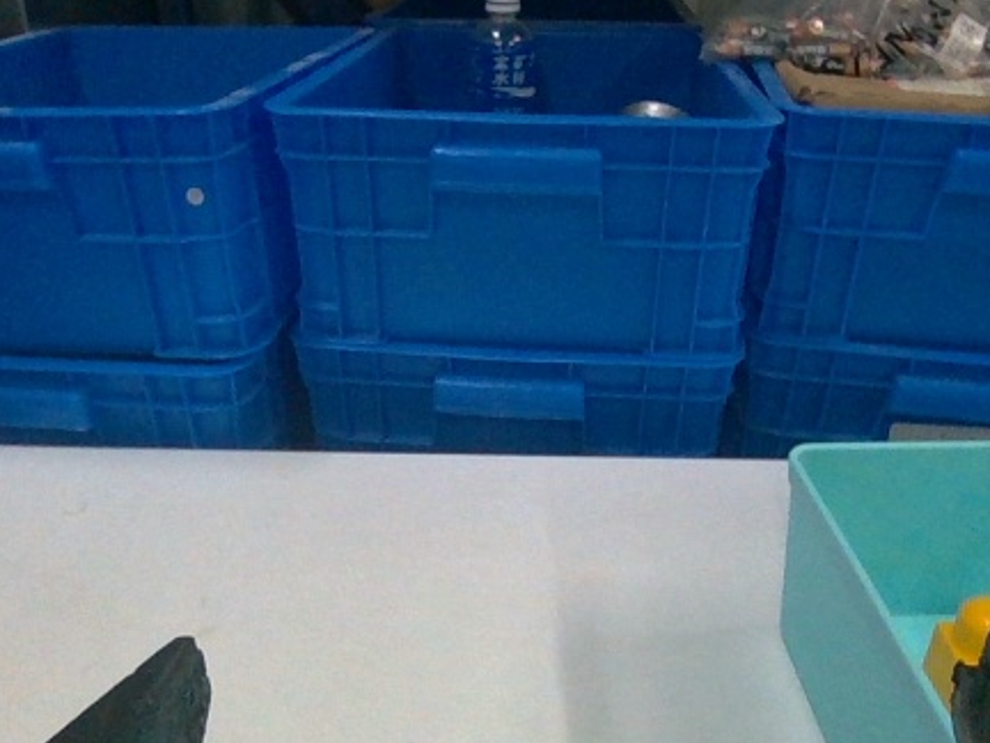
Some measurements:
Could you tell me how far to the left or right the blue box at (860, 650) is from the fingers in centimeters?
right 12.7 cm
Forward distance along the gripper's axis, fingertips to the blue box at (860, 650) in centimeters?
approx. 19.1 cm
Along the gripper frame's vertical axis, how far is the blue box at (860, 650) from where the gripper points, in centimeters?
down 18.2 cm
